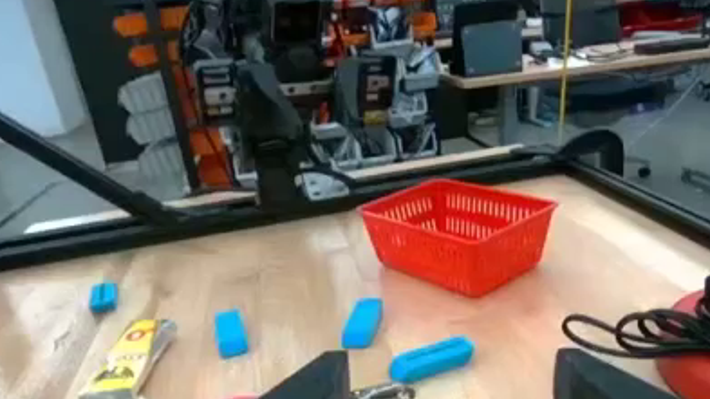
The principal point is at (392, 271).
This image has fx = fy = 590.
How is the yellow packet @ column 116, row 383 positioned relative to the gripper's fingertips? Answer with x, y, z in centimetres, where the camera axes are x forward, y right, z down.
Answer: (28.3, -19.8, 5.5)
